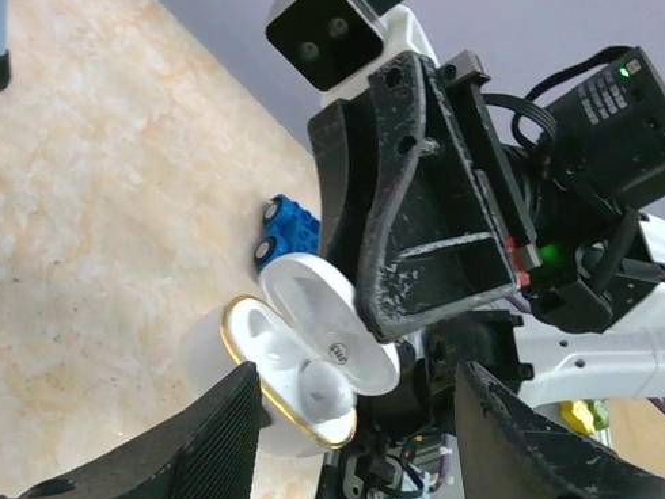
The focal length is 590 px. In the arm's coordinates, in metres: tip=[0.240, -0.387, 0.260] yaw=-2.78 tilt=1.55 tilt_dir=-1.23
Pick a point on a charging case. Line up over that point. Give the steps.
Charging case: at (299, 334)
Spot straight below the gripper: (302, 406)
Error right in the picture ≈ -0.005 m
Error up in the picture ≈ 0.020 m
Picture right, in the arm's axes = (cos(yaw), sin(yaw)) = (cos(-2.78), sin(-2.78)) = (-0.935, -0.354)
Picture up, in the arm's axes = (-sin(yaw), cos(yaw)) = (0.354, -0.935)
Move = error right × picture right + error up × picture up = -0.005 × (-0.935, -0.354) + 0.020 × (0.354, -0.935) = (0.012, -0.017) m
New position = tip + move = (0.240, -0.387) + (0.012, -0.017) = (0.252, -0.404) m
Length of the move = √(0.012² + (-0.017)²) = 0.021 m
Already lined up (within 0.02 m)? 0.021 ≥ 0.02, so no
